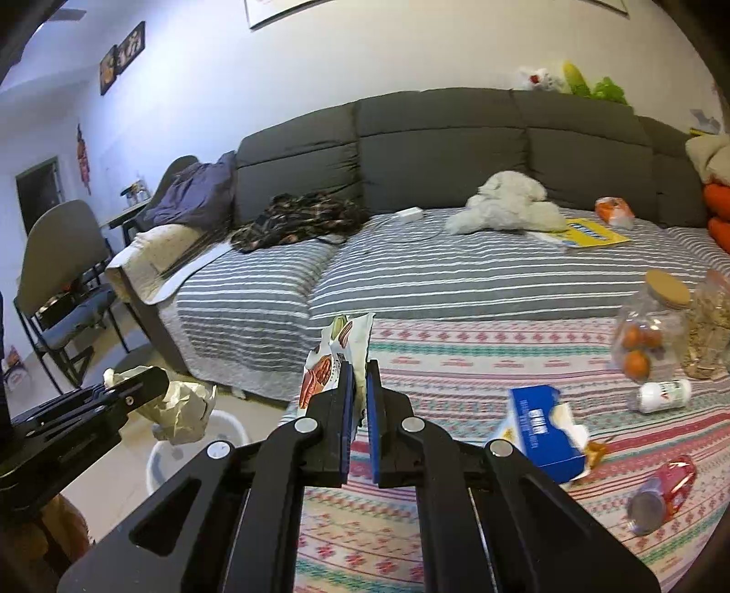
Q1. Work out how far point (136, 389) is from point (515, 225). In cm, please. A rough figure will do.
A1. Around 65 cm.

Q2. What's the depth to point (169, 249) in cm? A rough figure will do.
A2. I'd estimate 77 cm.

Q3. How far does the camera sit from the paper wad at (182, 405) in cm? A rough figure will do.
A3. Estimated at 14 cm.

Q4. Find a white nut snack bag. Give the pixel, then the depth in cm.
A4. (340, 347), 14 cm

